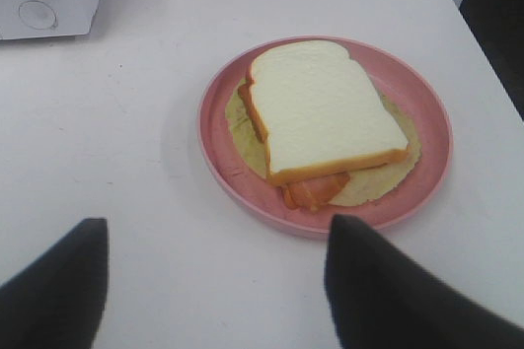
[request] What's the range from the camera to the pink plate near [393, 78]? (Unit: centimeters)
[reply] 45.6 cm or so.
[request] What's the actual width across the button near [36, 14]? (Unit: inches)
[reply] 1.4 in
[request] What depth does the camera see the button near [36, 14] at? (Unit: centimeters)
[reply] Its depth is about 49.8 cm.
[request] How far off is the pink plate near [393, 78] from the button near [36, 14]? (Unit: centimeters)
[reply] Straight line: 35.3 cm.
